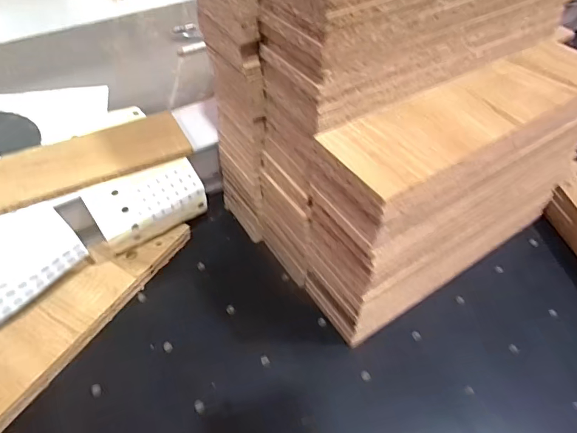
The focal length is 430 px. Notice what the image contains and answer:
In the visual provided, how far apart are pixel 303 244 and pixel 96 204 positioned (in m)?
0.25

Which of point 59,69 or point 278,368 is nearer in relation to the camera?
point 278,368

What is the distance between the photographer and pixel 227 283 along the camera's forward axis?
56.4 cm

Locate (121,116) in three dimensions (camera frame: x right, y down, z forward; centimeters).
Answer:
(-24.1, -14.4, 59.8)

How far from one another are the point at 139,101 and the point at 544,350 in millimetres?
629

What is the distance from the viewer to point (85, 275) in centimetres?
52.5

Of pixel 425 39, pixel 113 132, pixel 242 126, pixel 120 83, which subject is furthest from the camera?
pixel 120 83

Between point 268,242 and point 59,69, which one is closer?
point 268,242

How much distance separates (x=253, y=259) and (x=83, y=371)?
237 mm

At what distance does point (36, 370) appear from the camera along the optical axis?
0.45m

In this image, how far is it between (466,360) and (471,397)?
0.138ft

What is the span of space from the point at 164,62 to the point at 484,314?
0.61 metres

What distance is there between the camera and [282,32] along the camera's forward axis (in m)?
0.35

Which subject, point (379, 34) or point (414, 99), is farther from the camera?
point (414, 99)

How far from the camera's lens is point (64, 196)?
49.0 centimetres

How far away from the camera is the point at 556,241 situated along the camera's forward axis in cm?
63.0

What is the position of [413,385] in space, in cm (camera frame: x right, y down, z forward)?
(13.6, 18.2, 49.8)

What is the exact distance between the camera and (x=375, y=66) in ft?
1.23

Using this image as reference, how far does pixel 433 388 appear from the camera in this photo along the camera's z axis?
19.59 inches

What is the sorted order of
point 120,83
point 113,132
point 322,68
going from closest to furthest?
1. point 322,68
2. point 113,132
3. point 120,83

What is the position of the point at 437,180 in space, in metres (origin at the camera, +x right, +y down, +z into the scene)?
(0.127, -0.032, 0.373)

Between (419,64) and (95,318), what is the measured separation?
44.2 cm

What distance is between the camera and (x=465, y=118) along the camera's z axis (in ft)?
1.35
